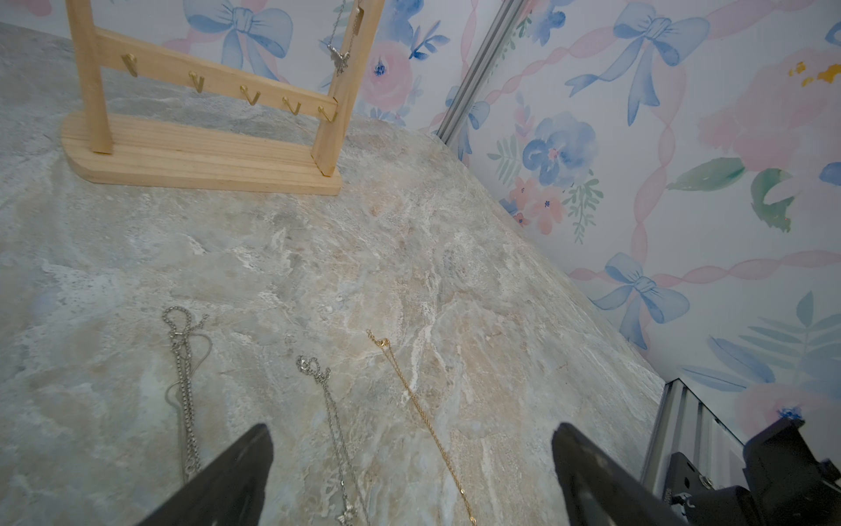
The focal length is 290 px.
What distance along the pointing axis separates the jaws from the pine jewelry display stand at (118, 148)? 8.5 in
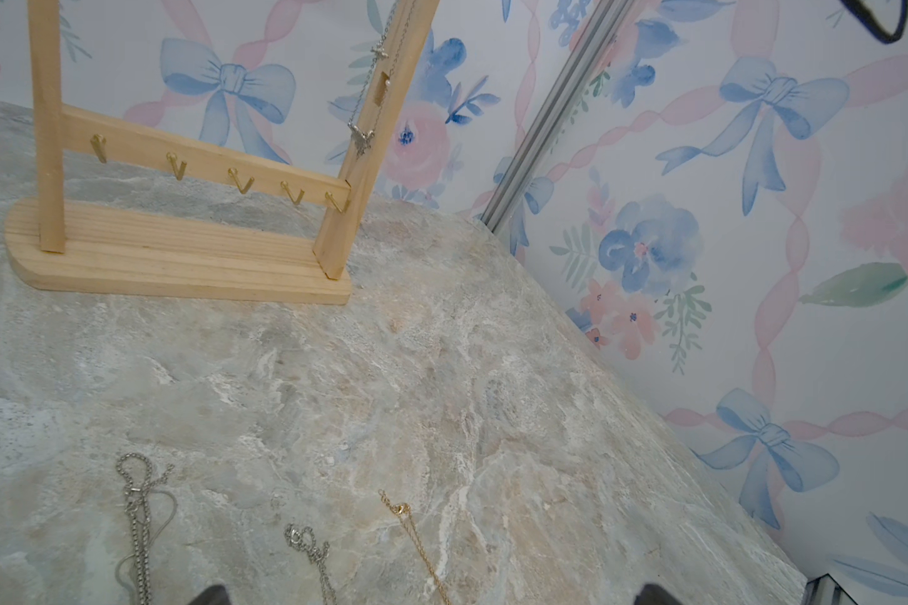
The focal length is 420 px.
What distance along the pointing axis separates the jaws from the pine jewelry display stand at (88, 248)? 9.4 in
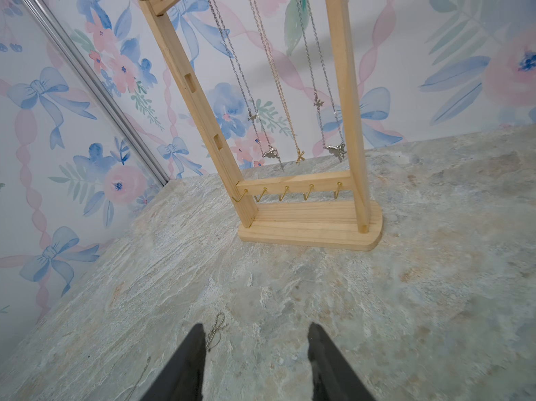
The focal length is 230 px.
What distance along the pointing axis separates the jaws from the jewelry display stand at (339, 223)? 10.0 in
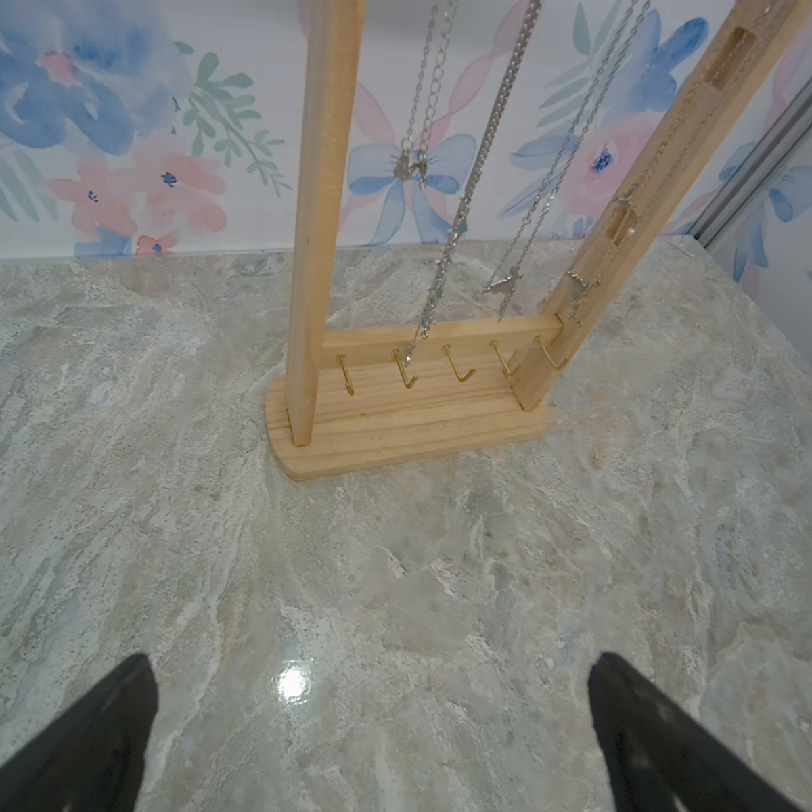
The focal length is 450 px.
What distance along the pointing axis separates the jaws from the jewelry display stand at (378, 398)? 11.3 in
